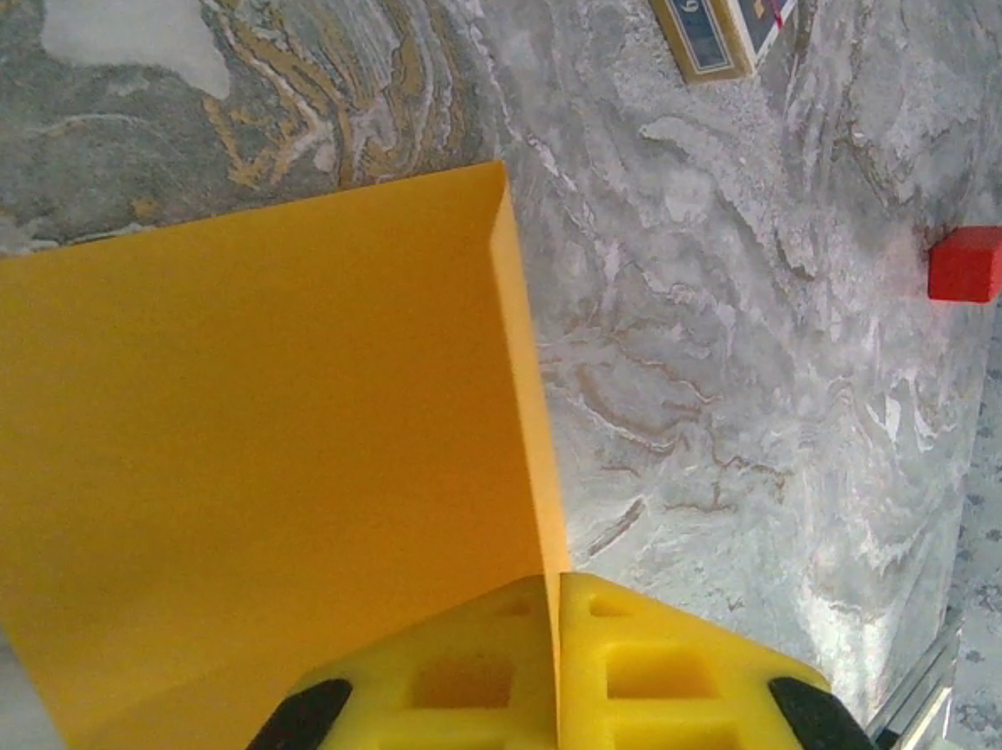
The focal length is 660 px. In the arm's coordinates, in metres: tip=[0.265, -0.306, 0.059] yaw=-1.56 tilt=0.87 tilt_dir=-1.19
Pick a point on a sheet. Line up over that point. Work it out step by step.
Sheet: pixel (252, 464)
Where the gripper would land: (398, 535)
Gap right in the image ≈ -0.024 m
Gap up in the image ≈ 0.019 m
Image right, in the arm's axes = (cos(yaw), sin(yaw)) = (cos(-1.56), sin(-1.56)) = (0.011, -1.000)
Image up, in the arm's axes = (-sin(yaw), cos(yaw)) = (1.000, 0.011)
Move = gap right * image right + gap up * image up = -0.024 * (0.011, -1.000) + 0.019 * (1.000, 0.011) = (0.019, 0.024) m
New position = tip + move = (0.265, -0.306) + (0.019, 0.024) = (0.284, -0.282) m
Length of the move = sqrt(0.019^2 + 0.024^2) = 0.031 m
Lined up to begin with (within 0.02 m)? 0.031 >= 0.02, so no
